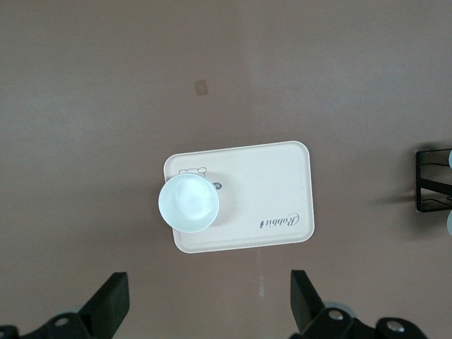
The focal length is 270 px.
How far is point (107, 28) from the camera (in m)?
0.546
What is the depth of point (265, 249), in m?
0.604
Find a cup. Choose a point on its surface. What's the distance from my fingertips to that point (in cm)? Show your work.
Where the fingertips would meet: at (211, 276), depth ≈ 16.4 cm
Cup: at (188, 201), depth ≈ 57.7 cm
Forward = object depth - fingertip depth = 57.7 - 16.4 = 41.3 cm
Right of the fingertips ≈ -7.2 cm
Down from the fingertips ≈ -0.1 cm
Straight-line distance = sqrt(forward^2 + right^2 + down^2) = sqrt(41.3^2 + (-7.2)^2 + (-0.1)^2) = 41.9 cm
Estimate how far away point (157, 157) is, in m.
0.581
